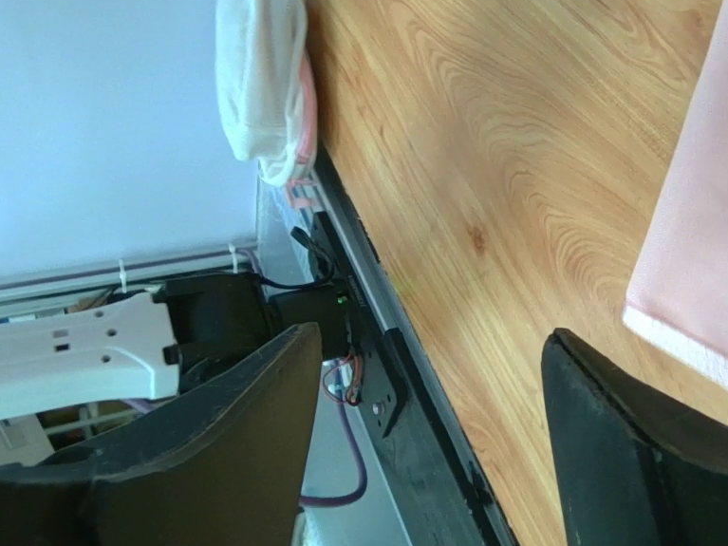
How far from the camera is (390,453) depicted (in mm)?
496

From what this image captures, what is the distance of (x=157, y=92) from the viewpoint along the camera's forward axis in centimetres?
65.3

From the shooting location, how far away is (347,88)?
46.4cm

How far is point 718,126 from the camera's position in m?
0.176

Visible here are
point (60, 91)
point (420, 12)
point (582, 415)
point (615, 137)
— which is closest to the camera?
point (582, 415)

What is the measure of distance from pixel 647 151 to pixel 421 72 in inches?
6.89

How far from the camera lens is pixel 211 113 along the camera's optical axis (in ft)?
2.265

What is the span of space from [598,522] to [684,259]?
0.132 meters

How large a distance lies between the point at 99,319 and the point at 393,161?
0.744 feet

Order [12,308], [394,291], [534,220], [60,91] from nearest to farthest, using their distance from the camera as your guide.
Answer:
[534,220] < [394,291] < [60,91] < [12,308]

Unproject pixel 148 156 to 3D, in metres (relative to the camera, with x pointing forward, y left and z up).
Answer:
(0.712, 0.238, 0.131)

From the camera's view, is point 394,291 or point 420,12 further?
point 394,291

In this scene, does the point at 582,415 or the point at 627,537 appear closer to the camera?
the point at 627,537

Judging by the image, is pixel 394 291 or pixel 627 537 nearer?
pixel 627 537

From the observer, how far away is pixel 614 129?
0.217 m

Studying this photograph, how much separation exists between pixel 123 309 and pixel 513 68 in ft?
1.031

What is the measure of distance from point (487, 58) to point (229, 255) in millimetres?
633

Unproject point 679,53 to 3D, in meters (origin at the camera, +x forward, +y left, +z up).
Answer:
(0.185, -0.101, 0.071)

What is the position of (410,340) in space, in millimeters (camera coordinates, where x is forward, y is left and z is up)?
(447, -35, -49)

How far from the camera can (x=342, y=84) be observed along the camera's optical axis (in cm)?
47.1

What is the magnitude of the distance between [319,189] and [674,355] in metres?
0.403

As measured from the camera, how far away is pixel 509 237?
11.60 inches

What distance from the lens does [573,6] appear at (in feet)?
0.741
